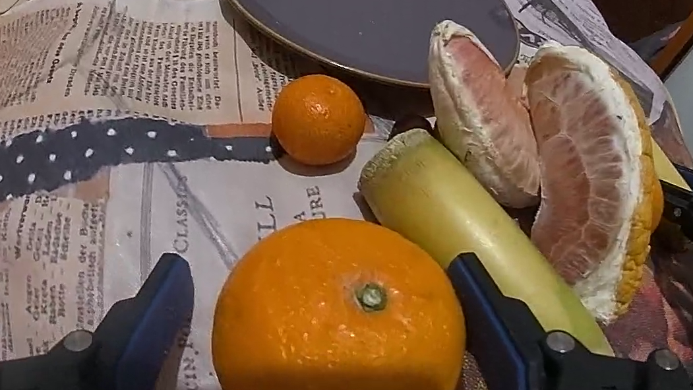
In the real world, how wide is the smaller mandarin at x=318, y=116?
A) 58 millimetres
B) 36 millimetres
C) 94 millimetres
B)

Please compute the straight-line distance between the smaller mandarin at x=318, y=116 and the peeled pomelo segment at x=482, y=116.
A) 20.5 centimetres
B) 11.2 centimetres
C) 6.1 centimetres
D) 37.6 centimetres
C)

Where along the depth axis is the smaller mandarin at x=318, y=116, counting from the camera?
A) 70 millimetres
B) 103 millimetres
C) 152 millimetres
C)

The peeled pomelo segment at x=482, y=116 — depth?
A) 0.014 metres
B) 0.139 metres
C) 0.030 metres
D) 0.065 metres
B)

